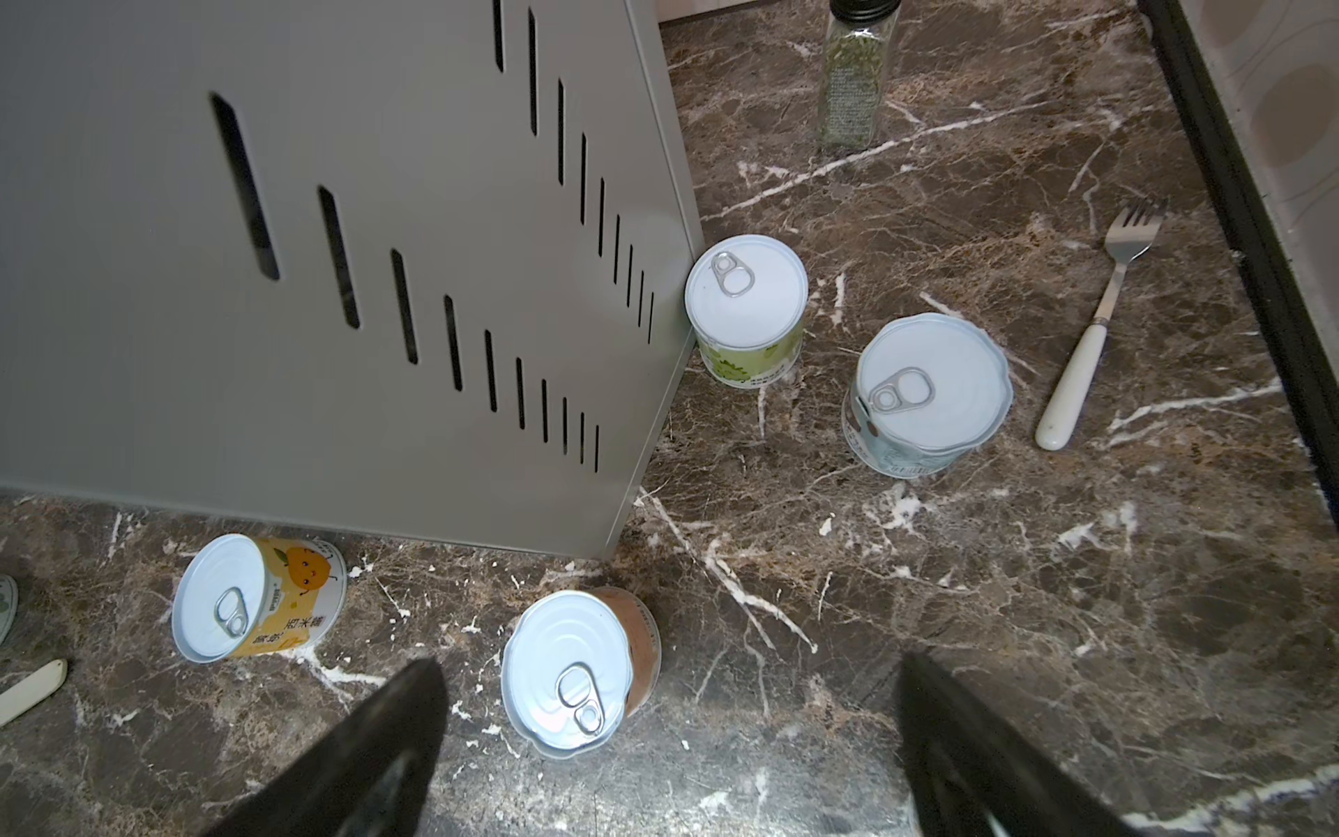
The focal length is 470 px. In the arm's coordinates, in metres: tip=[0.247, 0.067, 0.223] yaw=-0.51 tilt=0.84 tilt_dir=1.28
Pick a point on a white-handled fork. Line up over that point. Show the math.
White-handled fork: at (1093, 333)
Spot straight below the gripper: (745, 622)
Offset right in the image ≈ 0.222 m
Offset up in the image ≈ 0.155 m
Image right, in the arm's axes = (cos(yaw), sin(yaw)) = (cos(-0.51), sin(-0.51)) = (0.873, -0.488)
Image up, in the arm's axes = (-sin(yaw), cos(yaw)) = (0.488, 0.873)
Move = offset right × image right + offset up × image up = 0.222 × (0.873, -0.488) + 0.155 × (0.488, 0.873) = (0.269, 0.027) m
Goal = tip + move = (0.247, 0.067) + (0.269, 0.027) = (0.516, 0.094) m
Length of the move = √(0.269² + 0.027²) = 0.270 m
Already lined up (within 0.02 m)? 0.270 ≥ 0.02, so no
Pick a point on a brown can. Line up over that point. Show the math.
Brown can: at (579, 667)
Spot straight below the gripper: (745, 622)
Offset right in the image ≈ -0.083 m
Offset up in the image ≈ -0.018 m
Image right, in the arm's axes = (cos(yaw), sin(yaw)) = (cos(-0.51), sin(-0.51)) = (0.873, -0.488)
Image up, in the arm's axes = (-sin(yaw), cos(yaw)) = (0.488, 0.873)
Move = offset right × image right + offset up × image up = -0.083 × (0.873, -0.488) + (-0.018) × (0.488, 0.873) = (-0.081, 0.025) m
Goal = tip + move = (0.247, 0.067) + (-0.081, 0.025) = (0.166, 0.092) m
Length of the move = √((-0.081)² + 0.025²) = 0.085 m
Already lined up (within 0.02 m)? 0.085 ≥ 0.02, so no
